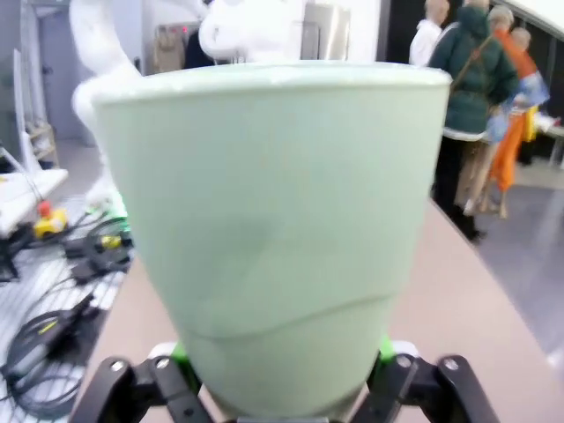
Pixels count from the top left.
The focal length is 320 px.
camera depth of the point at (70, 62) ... 3.32 meters
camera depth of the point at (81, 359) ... 0.44 meters
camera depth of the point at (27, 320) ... 0.49 meters
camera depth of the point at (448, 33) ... 1.34 meters
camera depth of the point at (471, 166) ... 1.94 meters
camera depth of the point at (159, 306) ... 0.39 meters
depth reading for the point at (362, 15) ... 3.26 meters
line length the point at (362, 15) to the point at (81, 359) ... 4.18 meters
